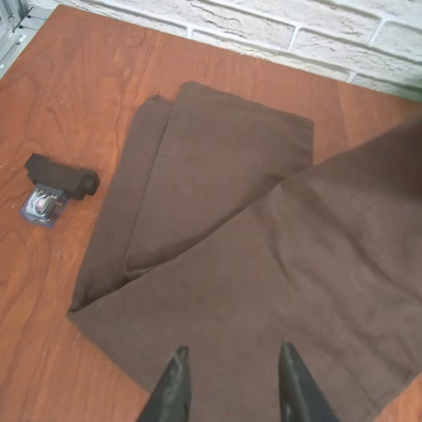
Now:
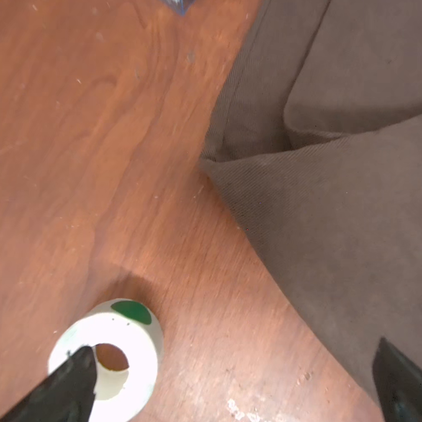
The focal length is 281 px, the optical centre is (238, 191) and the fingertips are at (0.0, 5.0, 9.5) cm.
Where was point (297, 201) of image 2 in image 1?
[129, 319]
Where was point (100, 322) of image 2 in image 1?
out of view
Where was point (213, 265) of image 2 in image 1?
[96, 388]
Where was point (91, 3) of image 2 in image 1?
out of view
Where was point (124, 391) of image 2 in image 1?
out of view
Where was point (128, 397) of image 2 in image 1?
out of view
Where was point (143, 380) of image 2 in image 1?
out of view
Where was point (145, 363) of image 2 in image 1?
out of view
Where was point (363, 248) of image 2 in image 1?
[189, 332]
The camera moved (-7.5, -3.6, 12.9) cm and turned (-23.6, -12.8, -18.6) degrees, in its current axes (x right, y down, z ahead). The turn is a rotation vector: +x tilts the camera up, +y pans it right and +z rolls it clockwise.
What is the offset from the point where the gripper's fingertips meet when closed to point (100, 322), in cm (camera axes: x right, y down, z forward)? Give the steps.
Same point in image 1: out of view, so can't triangulate
Depth ≈ 14.4 cm
Right of the camera ≈ -7.1 cm
Down from the camera ≈ 6.3 cm
From the fingertips = (right, down, depth) - fingertips = (-7.1, 6.3, 14.4) - (0.0, 5.0, 9.5) = (-7.1, 1.3, 4.9) cm
Between the fingers? no
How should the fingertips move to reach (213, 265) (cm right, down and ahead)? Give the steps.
Same point in image 1: (96, 388)
Lens distortion: small
With the camera's turn undone = (96, 388) rotated by (23.6, 12.8, 18.6) degrees = (155, 208)
Shift in x = 155 - 213 = -58 px
Pixels from centre = 155 - 238 = -83 px
Depth = (focal length * move right - pixels from centre * move ahead) / shift = (281 * (-7.5) - (-83) * 12.9) / (-58) = (-2107.5 - (-1070.7)) / (-58) = -1036.8 / (-58) = 17.9 cm
Right of the camera ≈ -1.6 cm
Down from the camera ≈ 4.4 cm
From the fingertips = (right, down, depth) - fingertips = (-1.6, 4.4, 17.9) - (0.0, 5.0, 9.5) = (-1.6, -0.6, 8.4) cm
Between the fingers? no
